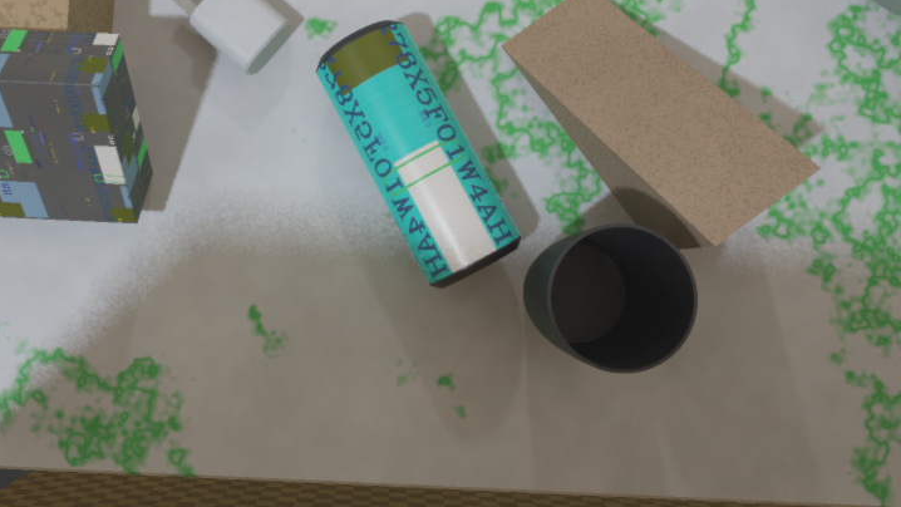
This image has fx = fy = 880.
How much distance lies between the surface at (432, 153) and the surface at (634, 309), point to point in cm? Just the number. 13.5
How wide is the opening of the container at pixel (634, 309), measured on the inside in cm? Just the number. 6.1
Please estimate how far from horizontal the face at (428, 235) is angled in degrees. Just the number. 38
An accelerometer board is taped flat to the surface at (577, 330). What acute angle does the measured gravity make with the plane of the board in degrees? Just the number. 90
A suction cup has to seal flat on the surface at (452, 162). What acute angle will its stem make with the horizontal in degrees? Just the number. 65
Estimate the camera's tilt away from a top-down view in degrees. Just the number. 4
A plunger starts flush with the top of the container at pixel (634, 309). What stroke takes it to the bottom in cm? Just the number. 9.5
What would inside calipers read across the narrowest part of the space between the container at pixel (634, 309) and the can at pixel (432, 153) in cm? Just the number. 1.1
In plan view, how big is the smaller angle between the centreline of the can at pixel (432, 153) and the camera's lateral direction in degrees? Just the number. 62
